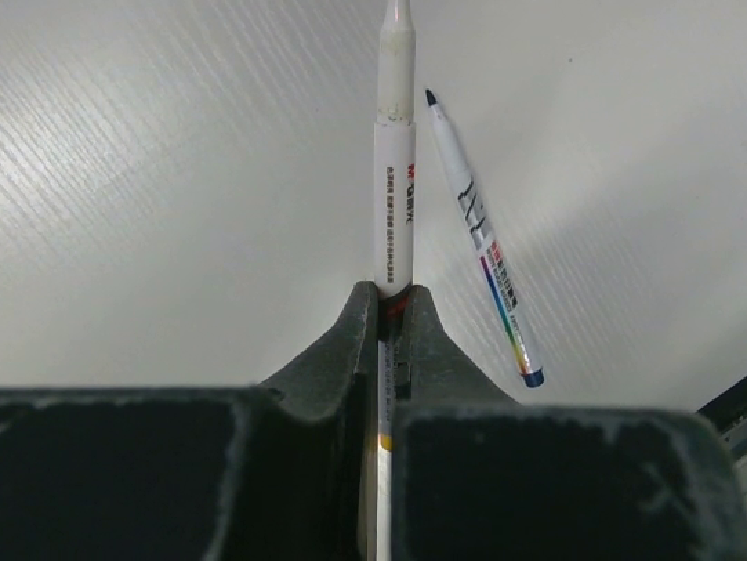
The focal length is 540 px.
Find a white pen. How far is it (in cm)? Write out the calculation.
Location: (457, 170)
Edge pixels: (427, 90), (538, 385)
Span in the image = sqrt((538 - 427)^2 + (385 - 90)^2) = 315 px
Actual span: about 13.4 cm
Depth = focal length * actual span / span in the image = 540 * 13.4 / 315 = 23.0 cm
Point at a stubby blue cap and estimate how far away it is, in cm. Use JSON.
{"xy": [535, 380], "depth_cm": 23.6}
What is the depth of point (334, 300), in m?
0.23
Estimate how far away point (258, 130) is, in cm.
21.3
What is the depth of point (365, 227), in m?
0.22
